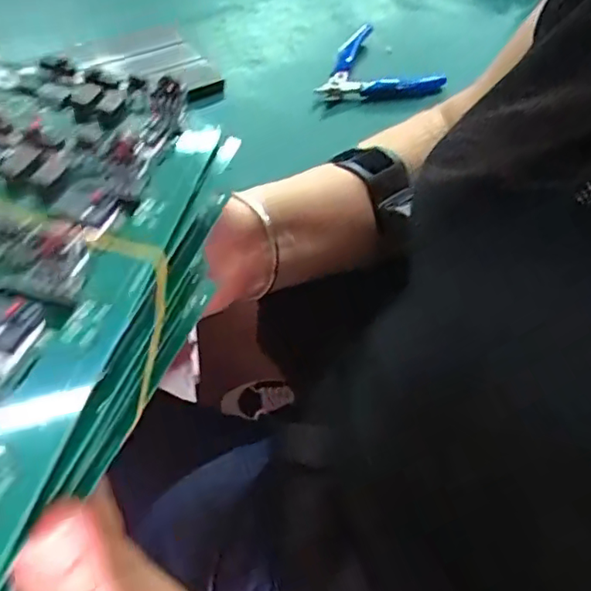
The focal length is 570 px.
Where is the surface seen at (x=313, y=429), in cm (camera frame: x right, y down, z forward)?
(1.2, 8.6, 36.5)

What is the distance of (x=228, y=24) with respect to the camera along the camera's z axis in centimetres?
53.9

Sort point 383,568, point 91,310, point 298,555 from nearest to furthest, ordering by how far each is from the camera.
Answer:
point 91,310 → point 383,568 → point 298,555

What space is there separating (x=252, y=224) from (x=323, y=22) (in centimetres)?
36.3

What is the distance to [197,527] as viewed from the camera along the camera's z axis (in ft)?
1.31

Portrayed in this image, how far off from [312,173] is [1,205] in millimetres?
222

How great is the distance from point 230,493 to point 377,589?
14.5 cm

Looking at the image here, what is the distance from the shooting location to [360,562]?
32.3 centimetres

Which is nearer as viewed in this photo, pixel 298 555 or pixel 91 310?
pixel 91 310

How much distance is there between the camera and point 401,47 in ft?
1.82

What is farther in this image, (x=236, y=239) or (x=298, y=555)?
(x=298, y=555)

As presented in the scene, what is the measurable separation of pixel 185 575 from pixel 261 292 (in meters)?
0.21

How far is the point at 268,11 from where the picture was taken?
0.57 metres

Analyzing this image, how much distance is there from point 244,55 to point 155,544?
1.348 feet

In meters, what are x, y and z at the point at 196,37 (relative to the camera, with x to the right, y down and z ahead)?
(-0.087, -0.229, 0.506)

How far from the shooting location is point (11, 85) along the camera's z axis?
203 millimetres

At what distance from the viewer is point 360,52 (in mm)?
545

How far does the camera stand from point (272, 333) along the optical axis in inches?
15.75

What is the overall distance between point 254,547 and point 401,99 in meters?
0.39

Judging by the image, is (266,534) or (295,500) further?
(266,534)

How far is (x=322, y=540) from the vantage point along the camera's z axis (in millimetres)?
346

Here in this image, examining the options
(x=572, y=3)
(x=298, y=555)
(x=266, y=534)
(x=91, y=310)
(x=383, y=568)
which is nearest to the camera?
(x=91, y=310)

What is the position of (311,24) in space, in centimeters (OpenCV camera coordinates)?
(1.6, -26.9, 56.8)
